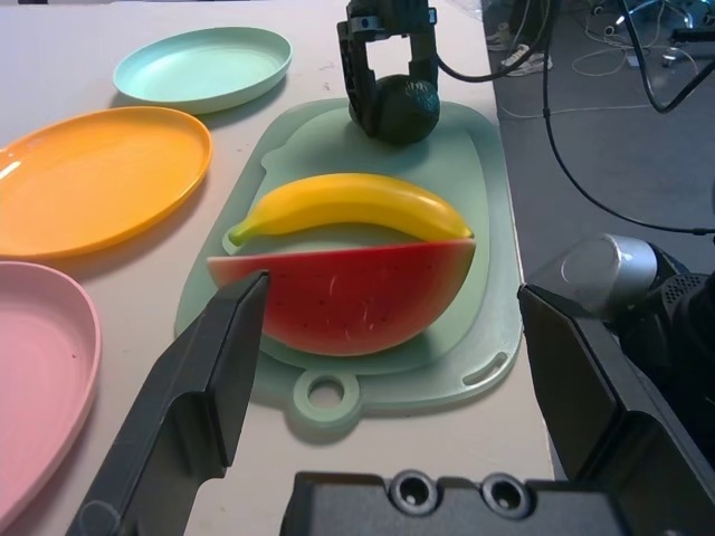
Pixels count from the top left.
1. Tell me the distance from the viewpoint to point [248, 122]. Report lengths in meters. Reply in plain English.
Point [248, 122] lies at roughly 0.440 m from the camera.
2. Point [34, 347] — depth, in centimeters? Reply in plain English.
The distance between the lens and point [34, 347] is 26.5 cm.
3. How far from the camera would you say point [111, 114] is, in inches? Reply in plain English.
In camera coordinates, point [111, 114] has a depth of 16.8 in.
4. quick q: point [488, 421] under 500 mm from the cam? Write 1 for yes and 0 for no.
1
